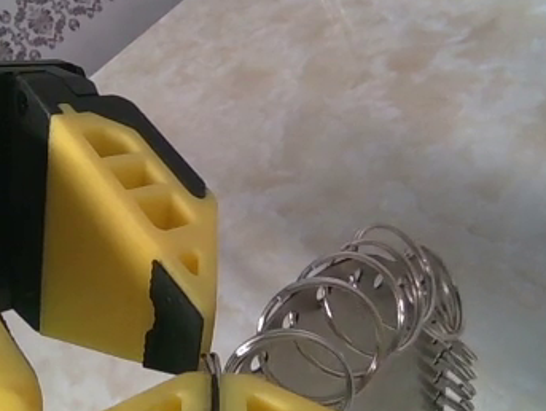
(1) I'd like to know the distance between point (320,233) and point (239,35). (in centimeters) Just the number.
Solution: 29.0
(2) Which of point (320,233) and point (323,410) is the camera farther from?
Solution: point (320,233)
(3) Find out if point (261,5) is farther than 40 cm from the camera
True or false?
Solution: True.
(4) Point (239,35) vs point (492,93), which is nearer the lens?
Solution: point (492,93)
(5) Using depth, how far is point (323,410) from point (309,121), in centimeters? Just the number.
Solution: 41.6
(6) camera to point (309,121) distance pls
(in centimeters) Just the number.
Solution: 48.7
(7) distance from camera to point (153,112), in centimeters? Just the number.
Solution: 58.9
